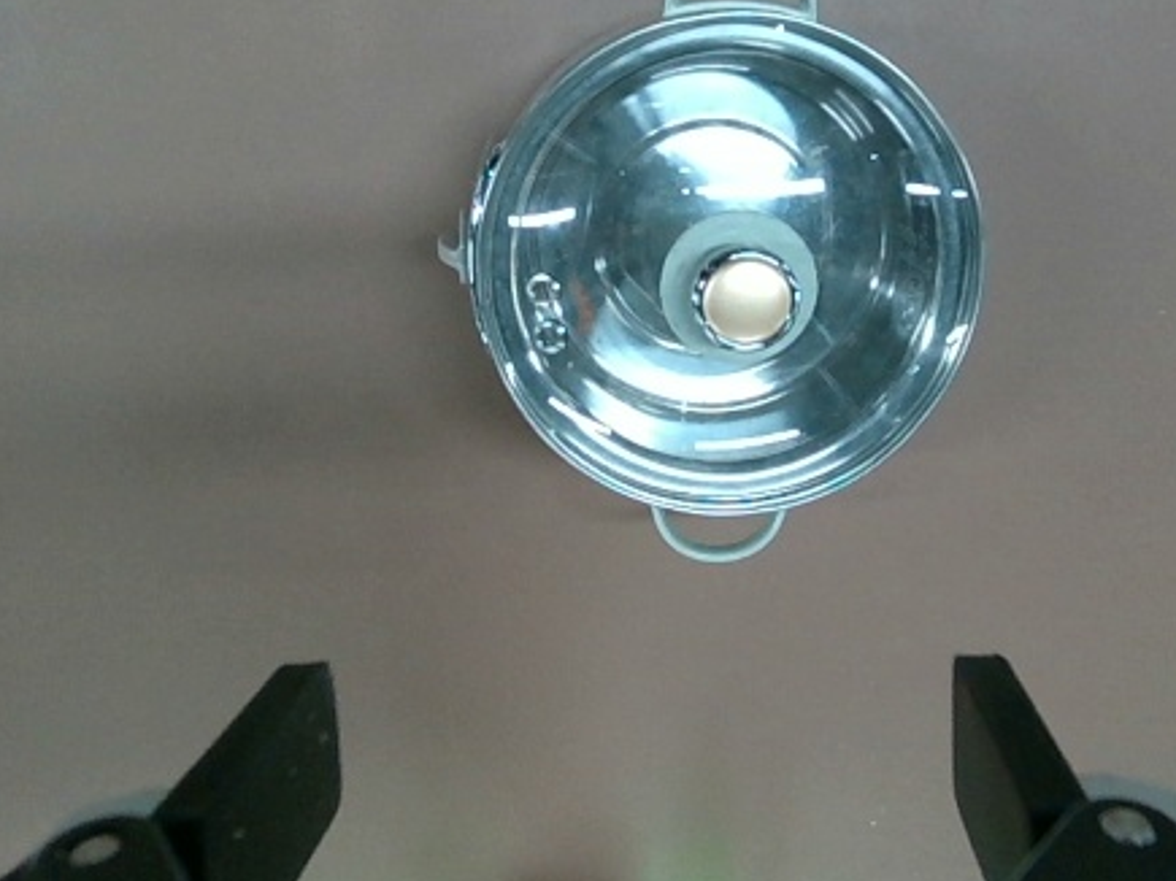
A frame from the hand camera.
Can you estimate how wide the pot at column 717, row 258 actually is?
Approx. 0.240 m.
